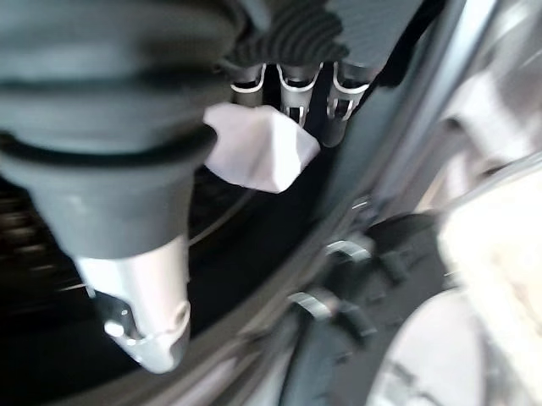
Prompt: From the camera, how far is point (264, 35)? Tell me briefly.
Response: Estimated at 6.4 cm.

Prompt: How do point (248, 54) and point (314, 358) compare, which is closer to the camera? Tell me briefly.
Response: Point (248, 54) is closer.

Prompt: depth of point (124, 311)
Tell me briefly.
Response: The camera is 7.6 cm from point (124, 311).

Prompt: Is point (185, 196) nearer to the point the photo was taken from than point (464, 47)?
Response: Yes.

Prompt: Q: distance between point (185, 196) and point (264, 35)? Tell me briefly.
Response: It's about 4.3 cm.

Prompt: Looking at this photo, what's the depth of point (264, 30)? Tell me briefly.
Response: Depth: 6.2 cm.

